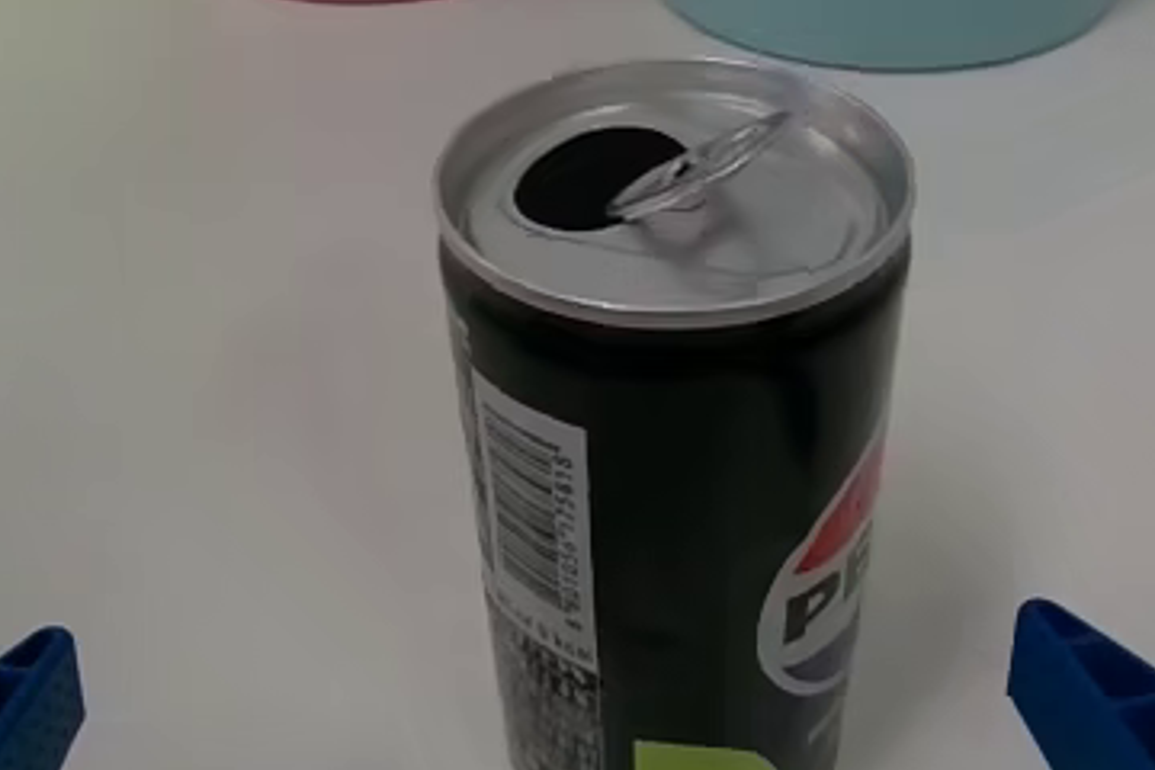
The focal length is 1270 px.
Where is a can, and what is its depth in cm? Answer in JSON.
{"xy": [678, 354], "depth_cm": 12.1}
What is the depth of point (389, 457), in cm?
25.0
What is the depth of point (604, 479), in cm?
13.1
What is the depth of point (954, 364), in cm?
26.3
